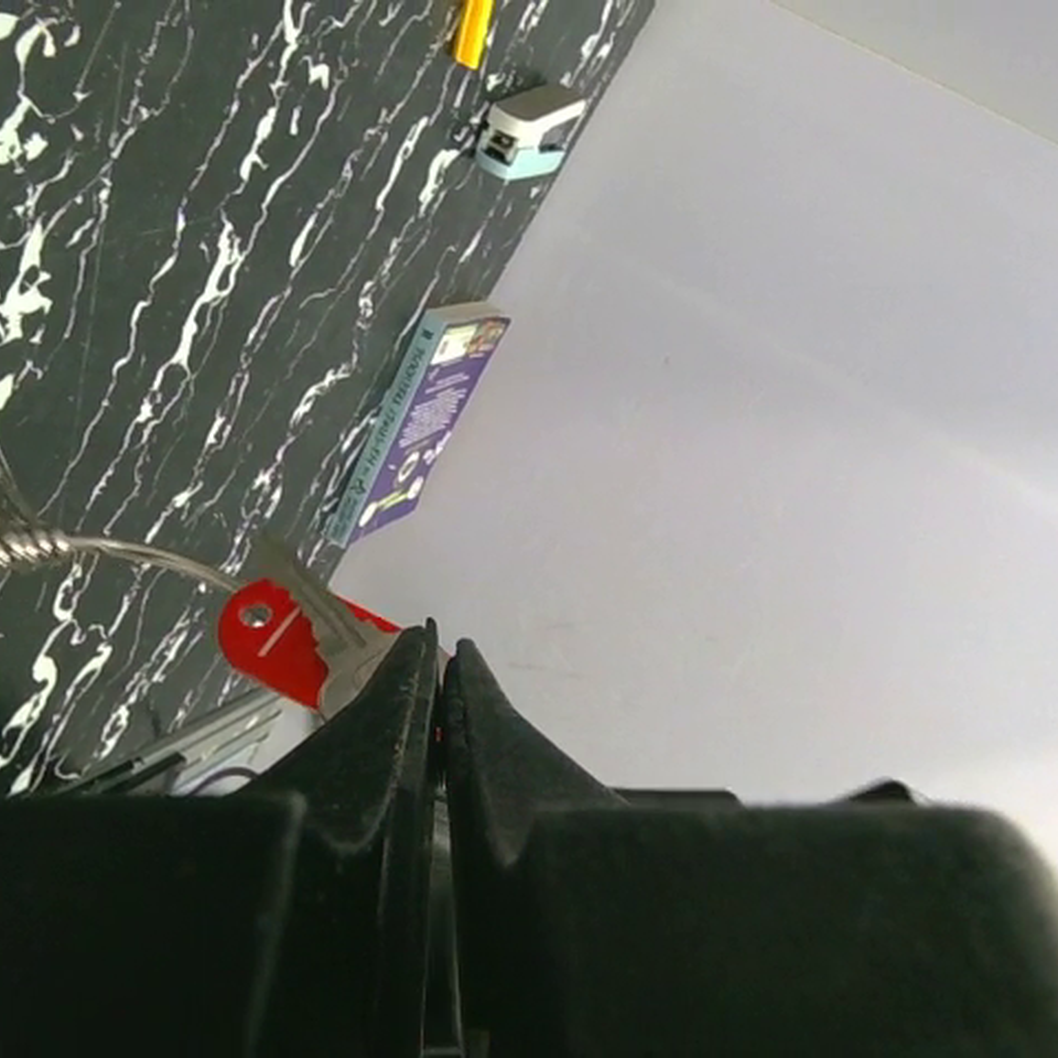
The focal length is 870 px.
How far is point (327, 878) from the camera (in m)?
0.043
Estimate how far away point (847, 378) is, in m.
0.711
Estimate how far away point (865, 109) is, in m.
0.695
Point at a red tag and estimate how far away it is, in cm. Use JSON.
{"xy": [292, 662], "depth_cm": 15.5}
